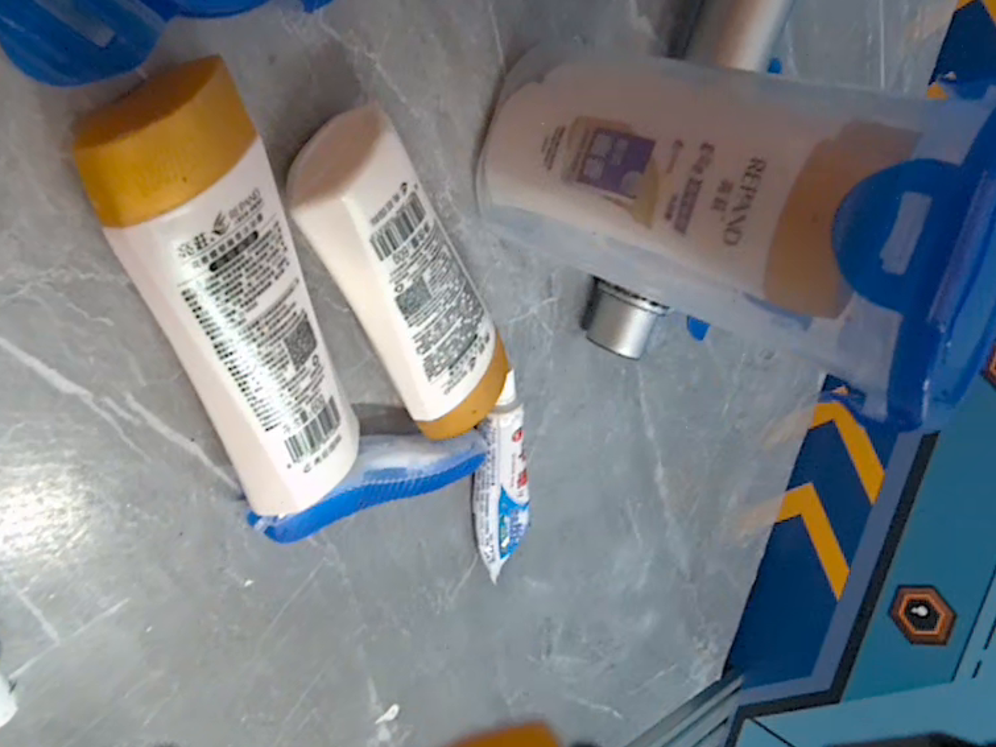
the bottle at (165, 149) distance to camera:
7 inches
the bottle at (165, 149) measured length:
5 inches
